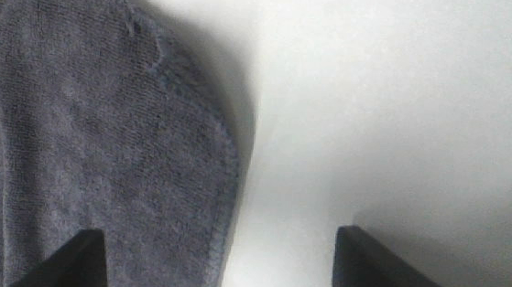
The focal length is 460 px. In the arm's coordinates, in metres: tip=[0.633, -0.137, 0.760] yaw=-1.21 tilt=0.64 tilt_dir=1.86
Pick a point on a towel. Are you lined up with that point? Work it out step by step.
Towel: at (64, 140)
Where the gripper would land if it went straight down: (278, 214)
Offset right in the image ≈ -0.105 m
Offset up in the image ≈ 0.003 m
Image right, in the arm's axes = (cos(yaw), sin(yaw)) = (cos(-1.21), sin(-1.21)) = (0.353, -0.936)
Image up, in the arm's axes = (-sin(yaw), cos(yaw)) = (0.936, 0.353)
Move = offset right × image right + offset up × image up = -0.105 × (0.353, -0.936) + 0.003 × (0.936, 0.353) = (-0.034, 0.099) m
New position = tip + move = (0.633, -0.137) + (-0.034, 0.099) = (0.599, -0.038) m
Length of the move = √((-0.034)² + 0.099²) = 0.105 m
Lined up (within 0.02 m)? 0.105 ≥ 0.02, so no
